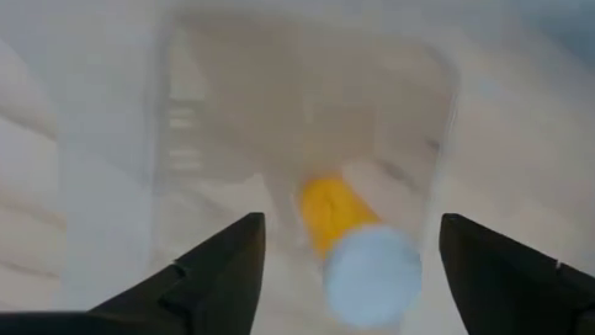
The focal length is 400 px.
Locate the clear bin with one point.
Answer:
[520, 84]

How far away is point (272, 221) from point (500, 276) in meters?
0.106

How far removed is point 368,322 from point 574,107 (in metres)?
0.140

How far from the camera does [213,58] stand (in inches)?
5.92

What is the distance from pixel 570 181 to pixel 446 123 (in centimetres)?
7.2

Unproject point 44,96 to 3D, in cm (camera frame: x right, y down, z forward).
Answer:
(-9.1, -2.6, 14.8)

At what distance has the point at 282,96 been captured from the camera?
0.157 metres

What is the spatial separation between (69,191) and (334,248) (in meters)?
0.111

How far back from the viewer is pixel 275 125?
0.159 meters

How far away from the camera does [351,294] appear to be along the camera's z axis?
0.350 ft

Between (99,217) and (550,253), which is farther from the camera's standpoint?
(550,253)

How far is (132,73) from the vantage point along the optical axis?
14.9 centimetres

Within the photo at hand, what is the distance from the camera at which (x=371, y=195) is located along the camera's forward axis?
0.563ft

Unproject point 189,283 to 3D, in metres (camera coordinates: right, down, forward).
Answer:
(-0.018, 0.019, 0.067)

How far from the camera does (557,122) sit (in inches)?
6.78

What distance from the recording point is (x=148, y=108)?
0.153 meters

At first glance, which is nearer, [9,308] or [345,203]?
[345,203]

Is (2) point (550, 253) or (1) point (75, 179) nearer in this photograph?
(1) point (75, 179)
